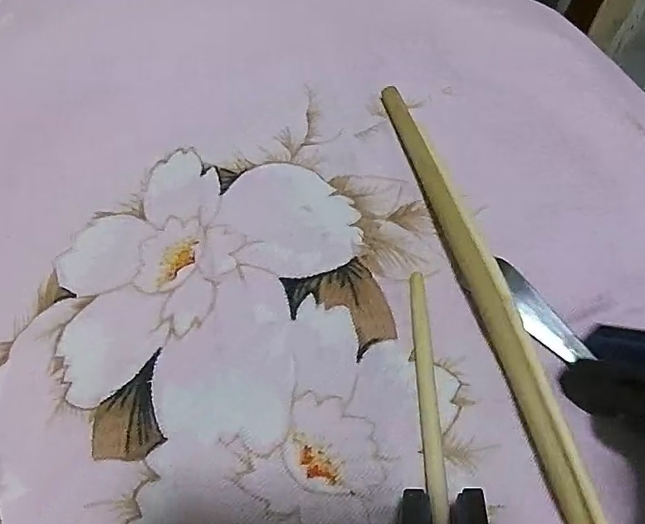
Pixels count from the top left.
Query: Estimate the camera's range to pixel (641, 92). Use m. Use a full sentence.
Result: In this image, the depth of pixel (641, 92) is roughly 0.285m.
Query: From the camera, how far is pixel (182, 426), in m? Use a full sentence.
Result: Pixel (182, 426) sits 0.120m from the camera.
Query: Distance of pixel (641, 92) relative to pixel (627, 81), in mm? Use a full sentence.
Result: The vector from pixel (627, 81) to pixel (641, 92) has a length of 12mm.
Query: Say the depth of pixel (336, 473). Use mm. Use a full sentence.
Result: Relative to the camera, pixel (336, 473) sits at a depth of 114mm.
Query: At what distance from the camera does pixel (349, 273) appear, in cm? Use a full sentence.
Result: Along the camera's viewing axis, pixel (349, 273) is 15.6cm out.
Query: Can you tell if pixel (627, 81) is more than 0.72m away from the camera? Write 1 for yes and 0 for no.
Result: 0
